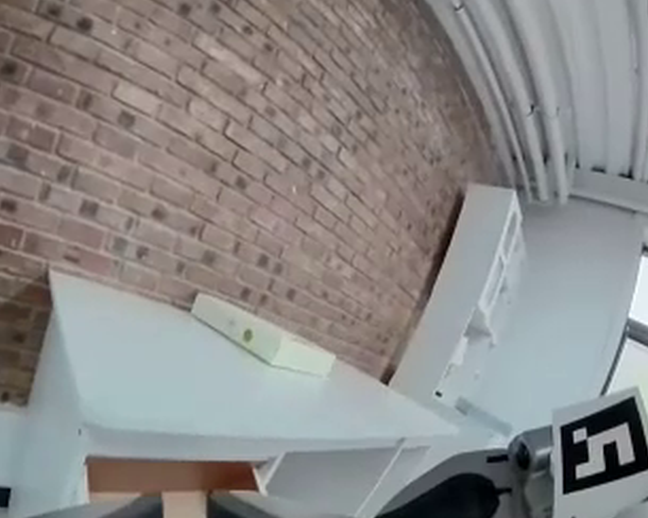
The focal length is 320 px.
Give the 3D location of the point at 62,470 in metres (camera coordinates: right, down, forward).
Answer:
(-0.273, 0.232, 0.220)

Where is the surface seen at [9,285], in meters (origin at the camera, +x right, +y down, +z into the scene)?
(-0.683, 0.022, 0.489)

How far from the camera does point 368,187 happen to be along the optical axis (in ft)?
4.611

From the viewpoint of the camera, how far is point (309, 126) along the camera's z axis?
1107 millimetres

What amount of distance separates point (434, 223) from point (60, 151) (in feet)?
5.905

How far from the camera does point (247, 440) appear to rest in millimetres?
288

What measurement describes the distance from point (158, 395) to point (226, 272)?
70.0cm

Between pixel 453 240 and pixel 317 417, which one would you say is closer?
pixel 317 417

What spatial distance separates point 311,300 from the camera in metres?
1.266

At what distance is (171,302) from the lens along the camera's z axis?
82.0 centimetres

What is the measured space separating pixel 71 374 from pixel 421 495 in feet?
1.029

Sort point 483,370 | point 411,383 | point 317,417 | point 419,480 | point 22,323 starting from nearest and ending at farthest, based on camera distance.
1. point 419,480
2. point 317,417
3. point 22,323
4. point 411,383
5. point 483,370

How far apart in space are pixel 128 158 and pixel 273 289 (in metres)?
0.627

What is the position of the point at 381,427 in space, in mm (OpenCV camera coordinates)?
(129, 313, 595)

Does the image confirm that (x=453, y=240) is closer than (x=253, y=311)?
No

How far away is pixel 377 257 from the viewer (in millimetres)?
1547

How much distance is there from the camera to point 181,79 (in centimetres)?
75.6

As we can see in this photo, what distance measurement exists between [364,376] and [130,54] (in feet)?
4.185

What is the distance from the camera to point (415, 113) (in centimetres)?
160.3

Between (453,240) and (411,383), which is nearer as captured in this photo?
(411,383)

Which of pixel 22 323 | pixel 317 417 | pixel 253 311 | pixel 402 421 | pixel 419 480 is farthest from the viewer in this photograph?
pixel 253 311

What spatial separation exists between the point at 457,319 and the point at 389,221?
66.8 cm

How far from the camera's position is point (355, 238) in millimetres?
1399
